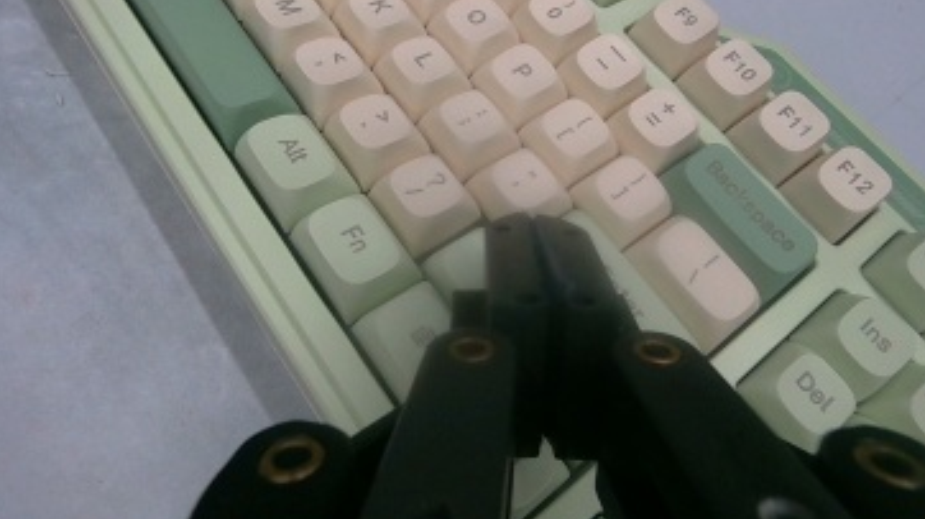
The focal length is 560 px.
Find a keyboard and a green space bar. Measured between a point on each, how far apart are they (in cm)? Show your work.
Keyboard: pixel (389, 90), depth ≈ 12.8 cm
Green space bar: pixel (238, 93), depth ≈ 11.6 cm
Gap across the image ≈ 3.0 cm
Depth gap = 12.8 - 11.6 = 1.2 cm
Straight-line distance = sqrt(gap across the image^2 + depth gap^2) = sqrt(3.0^2 + 1.2^2) = 3.2 cm
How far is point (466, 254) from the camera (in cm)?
11.0
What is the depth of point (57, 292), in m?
0.118
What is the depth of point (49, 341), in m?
0.114
